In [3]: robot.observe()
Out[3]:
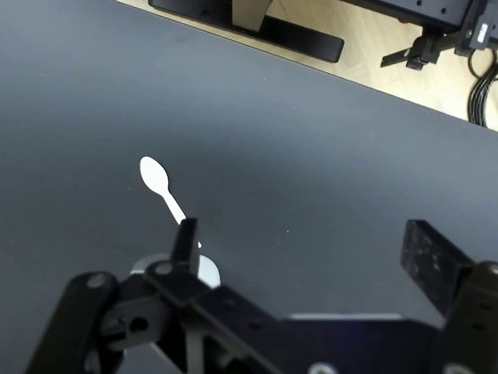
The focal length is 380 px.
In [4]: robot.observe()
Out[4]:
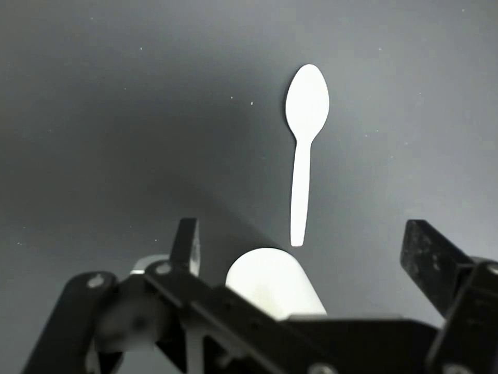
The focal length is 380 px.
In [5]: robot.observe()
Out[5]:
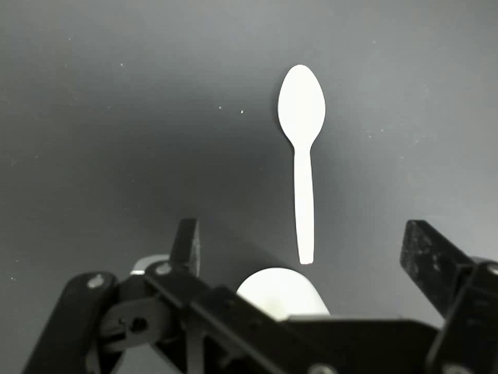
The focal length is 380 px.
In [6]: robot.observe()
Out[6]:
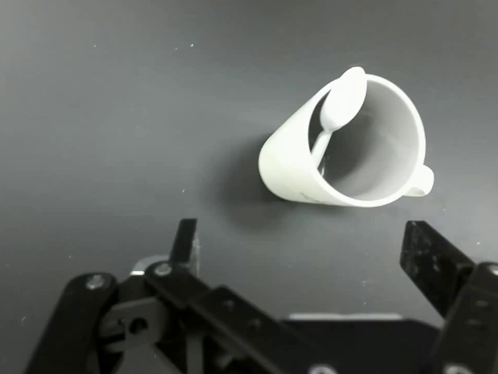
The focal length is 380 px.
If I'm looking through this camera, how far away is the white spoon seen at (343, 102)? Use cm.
22.7
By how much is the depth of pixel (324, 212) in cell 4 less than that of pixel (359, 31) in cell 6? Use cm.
7.4
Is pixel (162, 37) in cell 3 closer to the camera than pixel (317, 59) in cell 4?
no
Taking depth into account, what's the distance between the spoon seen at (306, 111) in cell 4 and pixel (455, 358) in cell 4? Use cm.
22.7
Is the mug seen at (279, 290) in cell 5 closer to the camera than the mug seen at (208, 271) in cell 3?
yes
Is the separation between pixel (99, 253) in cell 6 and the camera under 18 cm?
no
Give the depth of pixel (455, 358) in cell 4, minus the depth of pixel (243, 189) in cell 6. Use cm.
-27.6
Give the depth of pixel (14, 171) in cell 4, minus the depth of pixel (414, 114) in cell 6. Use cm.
4.2
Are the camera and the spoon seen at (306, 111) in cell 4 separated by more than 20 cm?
yes
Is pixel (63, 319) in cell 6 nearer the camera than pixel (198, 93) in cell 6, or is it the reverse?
pixel (63, 319) in cell 6
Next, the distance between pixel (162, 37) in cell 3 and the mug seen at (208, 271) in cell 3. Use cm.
31.2
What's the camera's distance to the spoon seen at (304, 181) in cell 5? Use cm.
27.9
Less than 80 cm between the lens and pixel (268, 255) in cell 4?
yes
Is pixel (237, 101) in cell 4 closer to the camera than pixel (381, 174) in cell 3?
yes
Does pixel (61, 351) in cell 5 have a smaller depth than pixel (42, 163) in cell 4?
yes
